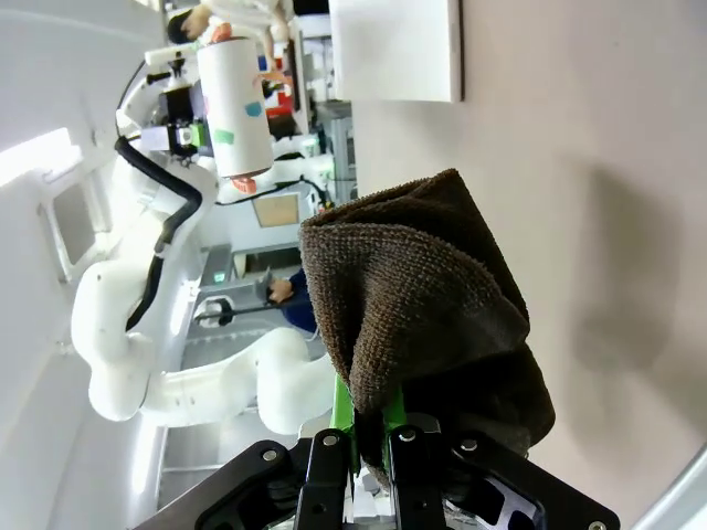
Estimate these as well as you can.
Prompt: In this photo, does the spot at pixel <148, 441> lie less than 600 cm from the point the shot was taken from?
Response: yep

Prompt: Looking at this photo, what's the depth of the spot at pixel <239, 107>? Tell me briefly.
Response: 26.6 cm or so.

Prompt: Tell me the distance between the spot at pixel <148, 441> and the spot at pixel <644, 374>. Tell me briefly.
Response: Somewhere around 357.1 cm.

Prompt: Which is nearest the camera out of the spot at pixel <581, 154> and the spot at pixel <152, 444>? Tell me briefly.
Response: The spot at pixel <581, 154> is in front.

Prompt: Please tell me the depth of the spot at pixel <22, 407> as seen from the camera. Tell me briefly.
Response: 153.3 cm.

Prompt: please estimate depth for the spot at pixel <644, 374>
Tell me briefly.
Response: It's about 15.2 cm away.

